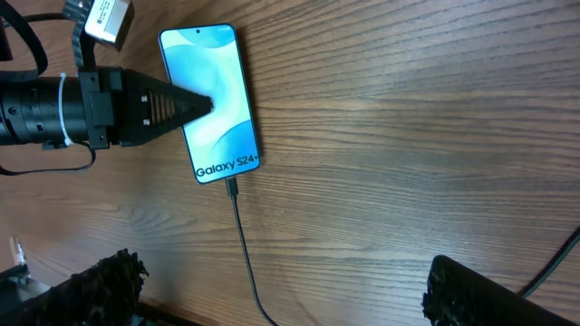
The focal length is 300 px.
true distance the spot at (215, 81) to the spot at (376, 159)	18.2 centimeters
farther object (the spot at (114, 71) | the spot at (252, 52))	The spot at (252, 52)
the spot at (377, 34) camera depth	26.5 centimeters
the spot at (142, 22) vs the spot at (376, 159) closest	The spot at (376, 159)
